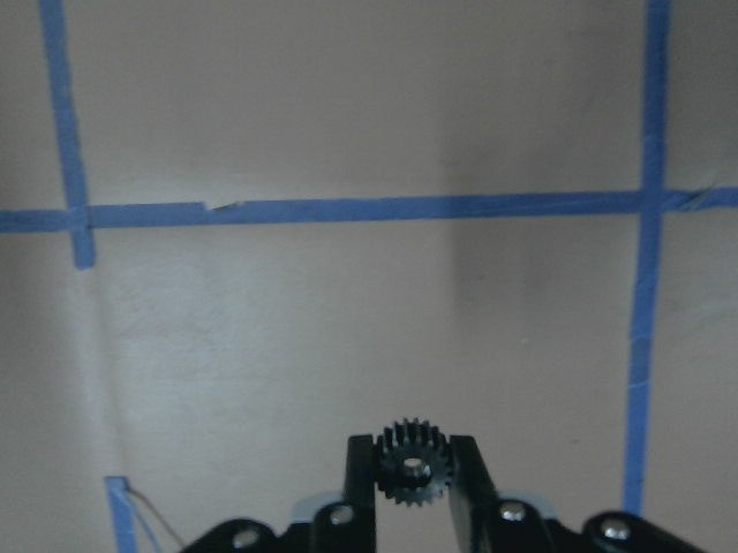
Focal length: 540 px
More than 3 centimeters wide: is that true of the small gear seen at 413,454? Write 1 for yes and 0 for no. 0
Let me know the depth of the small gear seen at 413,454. 14.2 centimeters
